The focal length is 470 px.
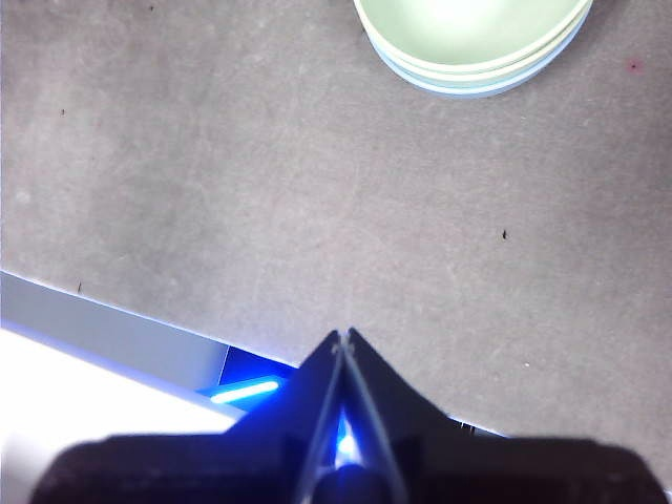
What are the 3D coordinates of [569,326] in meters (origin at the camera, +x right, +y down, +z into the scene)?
(0.145, 0.049, 0.305)

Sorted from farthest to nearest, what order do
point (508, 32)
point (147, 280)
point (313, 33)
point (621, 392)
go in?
point (147, 280), point (313, 33), point (508, 32), point (621, 392)

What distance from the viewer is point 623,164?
0.302 metres

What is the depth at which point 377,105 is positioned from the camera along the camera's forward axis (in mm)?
348

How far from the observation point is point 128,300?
1.298 ft

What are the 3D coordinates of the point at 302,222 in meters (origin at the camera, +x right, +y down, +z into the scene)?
(-0.031, -0.022, 0.359)

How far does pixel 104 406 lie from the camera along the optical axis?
399 mm

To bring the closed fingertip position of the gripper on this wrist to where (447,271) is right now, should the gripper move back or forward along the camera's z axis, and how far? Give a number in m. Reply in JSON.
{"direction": "forward", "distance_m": 0.194}

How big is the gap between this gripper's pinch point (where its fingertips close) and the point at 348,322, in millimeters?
213

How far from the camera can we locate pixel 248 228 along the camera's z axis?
1.215 ft

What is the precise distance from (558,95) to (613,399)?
0.651 ft

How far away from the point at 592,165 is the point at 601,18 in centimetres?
9.7

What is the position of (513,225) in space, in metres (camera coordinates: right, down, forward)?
(0.114, -0.017, 0.318)

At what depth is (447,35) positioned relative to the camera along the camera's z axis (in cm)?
33.6

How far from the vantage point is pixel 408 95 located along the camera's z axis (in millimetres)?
342

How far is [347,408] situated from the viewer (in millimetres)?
115

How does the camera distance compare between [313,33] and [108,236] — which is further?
[108,236]

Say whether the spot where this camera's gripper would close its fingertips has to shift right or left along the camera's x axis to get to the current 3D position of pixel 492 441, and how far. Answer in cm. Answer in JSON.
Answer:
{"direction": "right", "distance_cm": 1.8}

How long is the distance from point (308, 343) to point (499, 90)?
0.220 metres

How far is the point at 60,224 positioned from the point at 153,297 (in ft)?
0.380

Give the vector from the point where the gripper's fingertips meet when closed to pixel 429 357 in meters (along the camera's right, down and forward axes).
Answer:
(0.059, 0.048, 0.194)

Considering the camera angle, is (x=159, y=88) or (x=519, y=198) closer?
(x=519, y=198)

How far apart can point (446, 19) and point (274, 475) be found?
1.148 feet

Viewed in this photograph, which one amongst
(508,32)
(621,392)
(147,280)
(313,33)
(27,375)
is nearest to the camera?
(621,392)

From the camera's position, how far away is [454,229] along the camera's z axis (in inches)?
12.93

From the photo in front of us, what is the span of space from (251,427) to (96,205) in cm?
39.2
